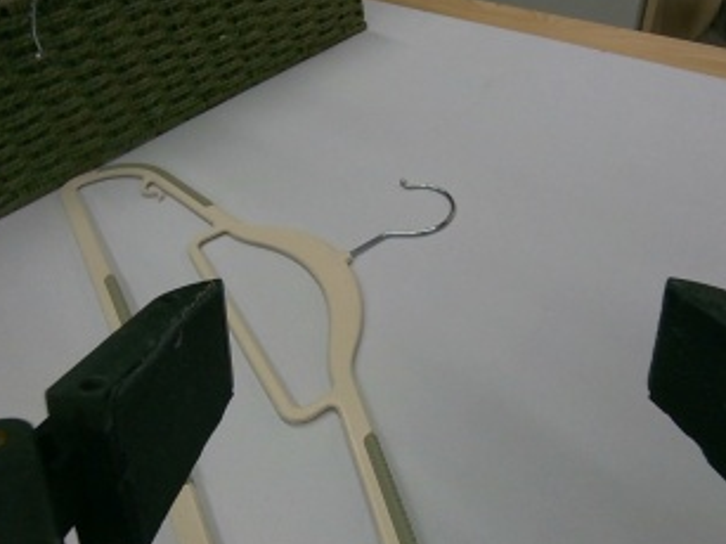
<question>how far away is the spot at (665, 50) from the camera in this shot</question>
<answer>43.7cm</answer>
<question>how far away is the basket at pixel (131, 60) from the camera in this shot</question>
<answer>38.4cm</answer>
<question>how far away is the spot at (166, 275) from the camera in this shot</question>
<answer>30.9cm</answer>
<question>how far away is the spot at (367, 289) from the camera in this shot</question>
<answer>27.5cm</answer>
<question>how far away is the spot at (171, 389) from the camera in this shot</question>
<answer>7.6cm</answer>
